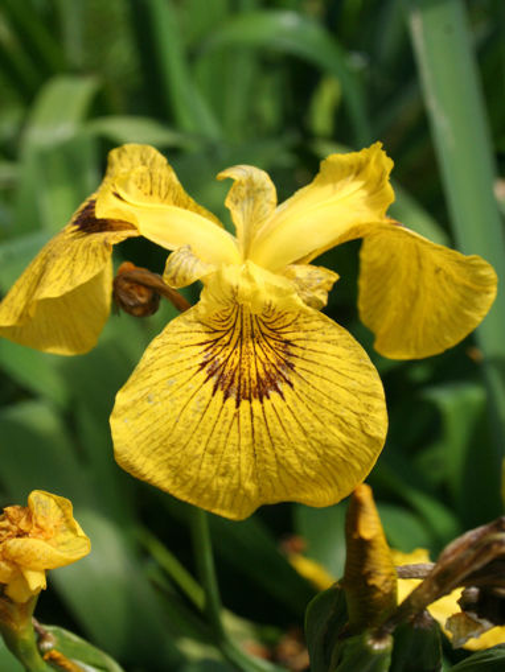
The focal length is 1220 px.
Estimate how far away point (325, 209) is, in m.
0.22
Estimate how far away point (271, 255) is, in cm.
22.0
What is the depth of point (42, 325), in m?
0.23
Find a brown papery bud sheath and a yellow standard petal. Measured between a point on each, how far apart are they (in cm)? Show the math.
Brown papery bud sheath: pixel (368, 564), depth ≈ 18.2 cm
Yellow standard petal: pixel (251, 403), depth ≈ 20.2 cm
Offset across the image ≈ 2.9 cm
Depth offset = 20.2 − 18.2 = 2.0 cm
Straight-line distance = √(offset across the image² + depth offset²) = √(2.9² + 2.0²) = 3.5 cm
